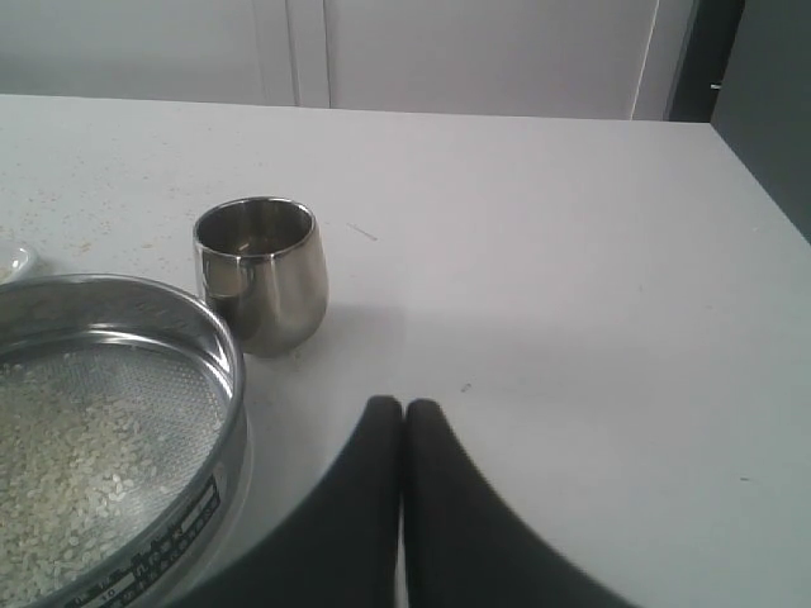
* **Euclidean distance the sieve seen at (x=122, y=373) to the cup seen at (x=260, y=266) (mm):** 121
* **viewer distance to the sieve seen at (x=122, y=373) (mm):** 384
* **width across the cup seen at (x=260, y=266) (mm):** 75
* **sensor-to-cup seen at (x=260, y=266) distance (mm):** 342
